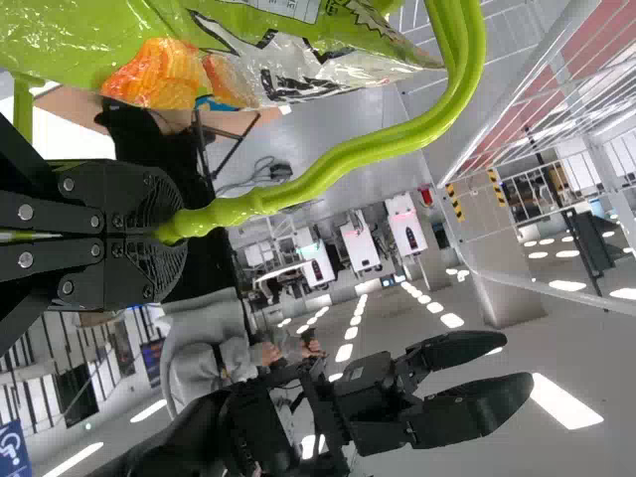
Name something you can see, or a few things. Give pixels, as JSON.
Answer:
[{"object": "green basket", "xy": [462, 50]}]

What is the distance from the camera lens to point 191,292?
144.7cm

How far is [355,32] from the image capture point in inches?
6.63

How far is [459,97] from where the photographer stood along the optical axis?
0.155m

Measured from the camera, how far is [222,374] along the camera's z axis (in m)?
1.405

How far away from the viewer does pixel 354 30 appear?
169 millimetres
